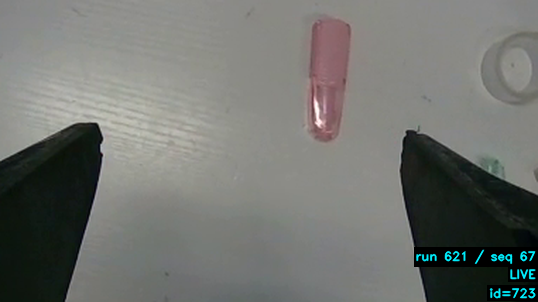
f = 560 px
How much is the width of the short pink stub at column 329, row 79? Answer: 2.6 centimeters.
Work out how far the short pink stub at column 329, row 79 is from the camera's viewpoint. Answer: 38.3 centimeters.
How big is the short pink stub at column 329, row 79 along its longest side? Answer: 8.4 centimeters.
